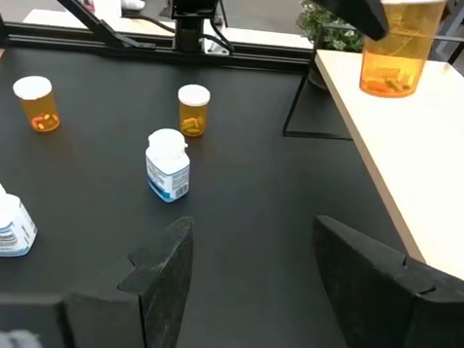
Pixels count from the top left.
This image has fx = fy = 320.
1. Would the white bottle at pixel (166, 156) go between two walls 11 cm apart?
Yes
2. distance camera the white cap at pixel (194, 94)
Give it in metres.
Approx. 0.45 m
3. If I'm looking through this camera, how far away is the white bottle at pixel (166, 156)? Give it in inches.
Approx. 14 in
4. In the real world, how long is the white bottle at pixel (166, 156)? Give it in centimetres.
Approx. 9 cm
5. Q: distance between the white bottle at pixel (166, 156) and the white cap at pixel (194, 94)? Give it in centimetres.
Approx. 14 cm
